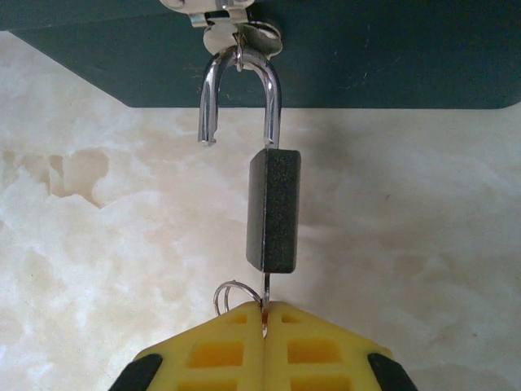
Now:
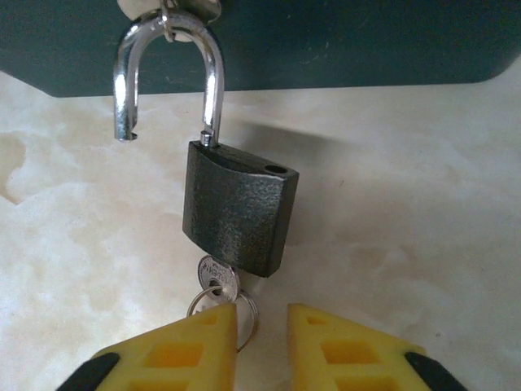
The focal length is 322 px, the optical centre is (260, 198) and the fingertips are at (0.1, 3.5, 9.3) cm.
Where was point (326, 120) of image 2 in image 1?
[372, 140]
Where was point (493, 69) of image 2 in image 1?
[518, 95]
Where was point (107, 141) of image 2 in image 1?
[178, 156]
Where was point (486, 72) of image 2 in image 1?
[512, 98]
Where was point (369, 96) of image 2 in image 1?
[411, 120]
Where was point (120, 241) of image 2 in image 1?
[188, 242]
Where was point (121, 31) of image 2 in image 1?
[205, 63]
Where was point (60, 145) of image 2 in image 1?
[138, 159]
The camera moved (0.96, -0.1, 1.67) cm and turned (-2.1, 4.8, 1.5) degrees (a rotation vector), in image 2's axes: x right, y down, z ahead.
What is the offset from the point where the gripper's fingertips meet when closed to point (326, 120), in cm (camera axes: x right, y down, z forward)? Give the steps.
Same point in image 1: (372, 140)
Lens distortion: small
With the camera's turn undone = (372, 140) rotated by (2.1, -4.8, -1.5) degrees = (342, 127)
Disparity in x = 342 − 326 = 16 px
Pixels from centre = 342 − 260 = 82 px
Depth = (focal length × move right − pixels from centre × move ahead) / disparity = (322 × 0.96 − 82 × 1.67) / 16 = (309.12 − 136.94) / 16 = 172.18 / 16 = 10.8 cm
Right of the camera = (x − centre x) × depth / focal length = (326 − 260) × 10.8 / 322 = 2.2 cm
Down from the camera = (y − centre y) × depth / focal length = (120 − 198) × 10.8 / 322 = -2.6 cm
Offset = (right, down, depth) − fingertips = (2.2, -2.6, 10.8) − (0.1, 3.5, 9.3) = (2.1, -6.1, 1.5) cm
Between the fingers? no
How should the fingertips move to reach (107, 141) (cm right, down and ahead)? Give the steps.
Same point in image 1: (178, 156)
Lens distortion: small
With the camera's turn undone = (178, 156) rotated by (2.1, -4.8, -1.5) degrees = (147, 145)
Disparity in x = 147 − 107 = 40 px
Pixels from centre = 147 − 260 = -113 px
Depth = (focal length × move right − pixels from centre × move ahead) / disparity = (322 × 0.96 − (-113) × 1.67) / 40 = (309.12 − (-188.71)) / 40 = 497.83 / 40 = 12.4 cm
Right of the camera = (x − centre x) × depth / focal length = (107 − 260) × 12.4 / 322 = -5.9 cm
Down from the camera = (y − centre y) × depth / focal length = (141 − 198) × 12.4 / 322 = -2.2 cm
Offset = (right, down, depth) − fingertips = (-5.9, -2.2, 12.4) − (0.1, 3.5, 9.3) = (-6.0, -5.7, 3.1) cm
Between the fingers? no
